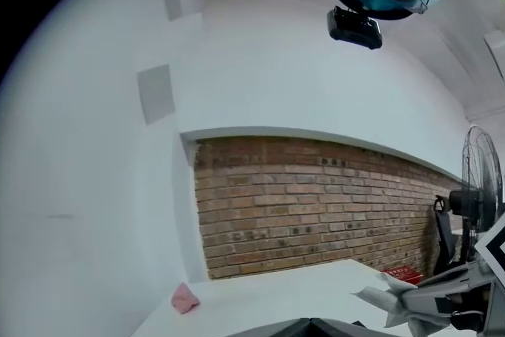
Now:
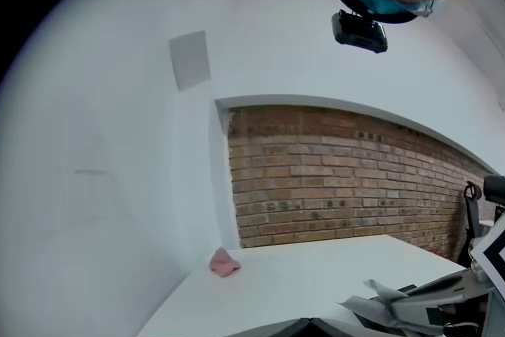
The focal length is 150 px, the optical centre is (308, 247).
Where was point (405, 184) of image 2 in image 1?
[371, 205]
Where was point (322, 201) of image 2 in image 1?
[288, 229]
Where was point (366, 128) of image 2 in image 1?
[329, 154]
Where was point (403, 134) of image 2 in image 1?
[367, 157]
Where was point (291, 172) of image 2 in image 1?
[255, 202]
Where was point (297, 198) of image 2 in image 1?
[262, 227]
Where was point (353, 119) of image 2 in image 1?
[316, 146]
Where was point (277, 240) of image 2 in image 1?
[245, 269]
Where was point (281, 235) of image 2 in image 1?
[249, 264]
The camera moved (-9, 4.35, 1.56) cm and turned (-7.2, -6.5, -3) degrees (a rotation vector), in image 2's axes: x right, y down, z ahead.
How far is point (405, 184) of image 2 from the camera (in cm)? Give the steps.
Match in image 1: (371, 205)
Lens distortion: too large to triangulate
Estimated depth ≈ 89.4 cm
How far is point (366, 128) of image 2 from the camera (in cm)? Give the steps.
Match in image 1: (329, 154)
Lens distortion: too large to triangulate
Estimated depth ≈ 72.9 cm
